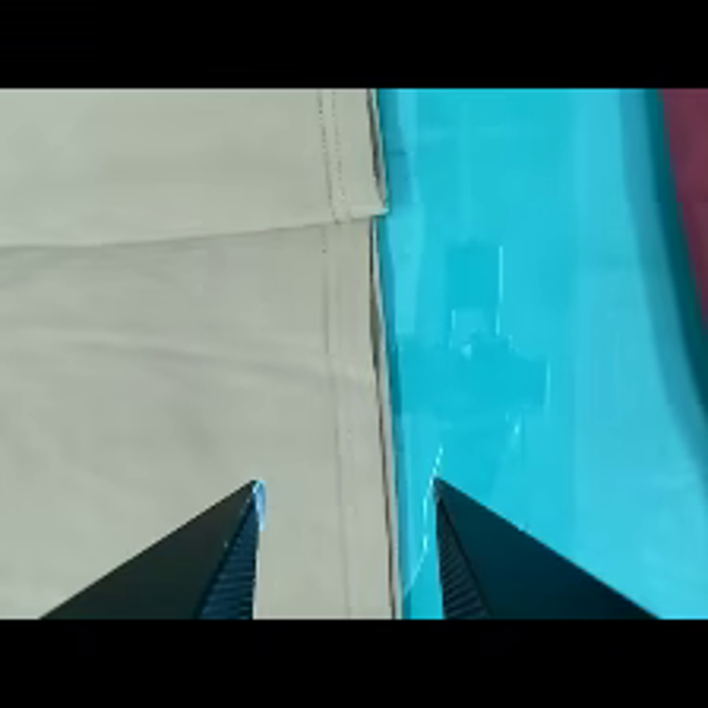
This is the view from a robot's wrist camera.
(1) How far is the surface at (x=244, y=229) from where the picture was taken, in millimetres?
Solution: 319 millimetres from the camera.
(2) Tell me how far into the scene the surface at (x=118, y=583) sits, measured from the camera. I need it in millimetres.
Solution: It's 114 millimetres away.
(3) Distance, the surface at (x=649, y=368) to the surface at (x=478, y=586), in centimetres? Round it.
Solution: They're about 21 centimetres apart.
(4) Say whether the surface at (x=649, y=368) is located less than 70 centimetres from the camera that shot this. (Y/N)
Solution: Y
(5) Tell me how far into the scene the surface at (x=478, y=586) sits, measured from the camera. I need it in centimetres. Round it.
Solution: It's roughly 13 centimetres from the lens.
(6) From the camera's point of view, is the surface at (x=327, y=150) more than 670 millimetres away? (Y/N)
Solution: N
